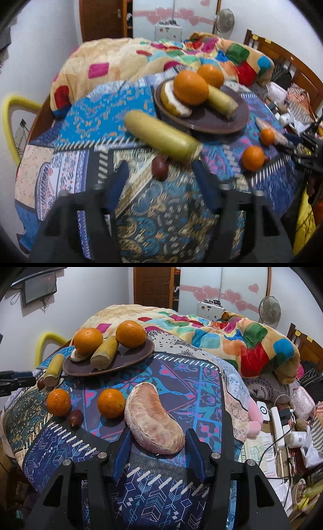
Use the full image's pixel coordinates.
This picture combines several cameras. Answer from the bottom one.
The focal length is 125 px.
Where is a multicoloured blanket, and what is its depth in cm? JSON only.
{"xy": [222, 334], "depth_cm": 48.8}
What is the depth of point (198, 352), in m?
0.24
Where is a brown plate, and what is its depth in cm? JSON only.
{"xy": [129, 358], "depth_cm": 22.3}
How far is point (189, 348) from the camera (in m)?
0.24
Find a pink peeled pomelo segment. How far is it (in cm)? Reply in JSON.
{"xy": [153, 417], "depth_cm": 11.8}
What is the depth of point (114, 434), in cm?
12.4
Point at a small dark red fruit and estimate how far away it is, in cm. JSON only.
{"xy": [75, 417], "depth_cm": 11.9}
